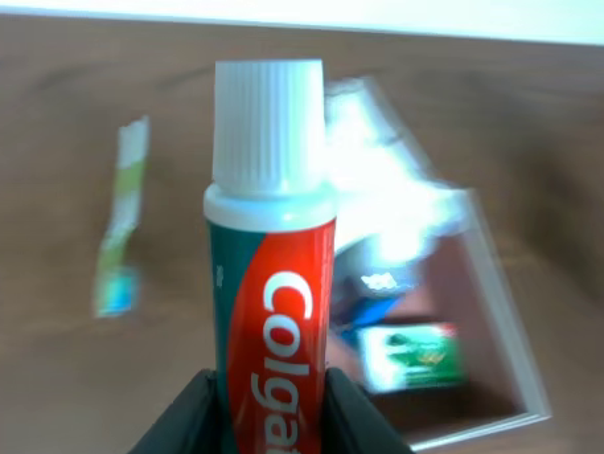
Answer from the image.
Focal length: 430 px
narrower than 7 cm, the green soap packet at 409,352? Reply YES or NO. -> YES
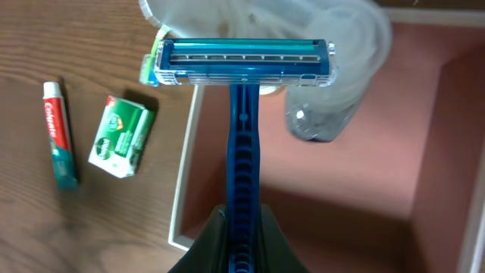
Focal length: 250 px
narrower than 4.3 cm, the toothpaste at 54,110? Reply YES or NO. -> YES
